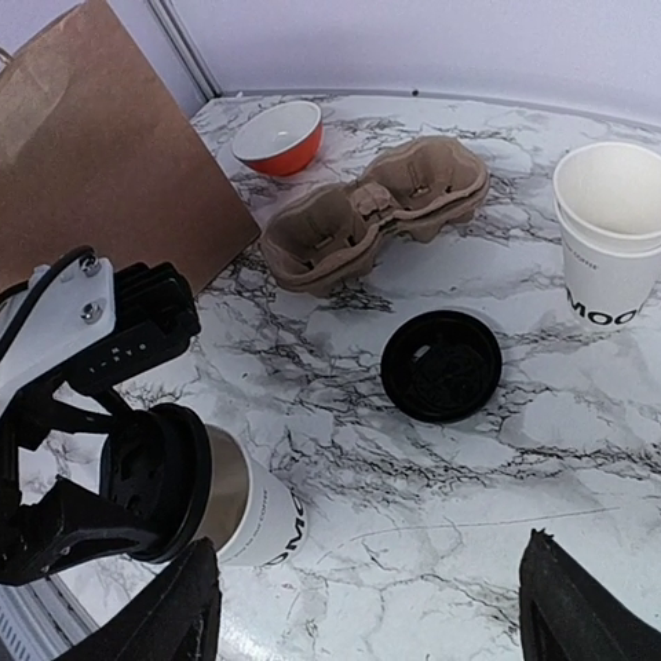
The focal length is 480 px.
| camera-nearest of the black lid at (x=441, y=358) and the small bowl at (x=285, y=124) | The black lid. |
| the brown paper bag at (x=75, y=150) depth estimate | 0.326 meters. |
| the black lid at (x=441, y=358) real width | 0.088 meters. |
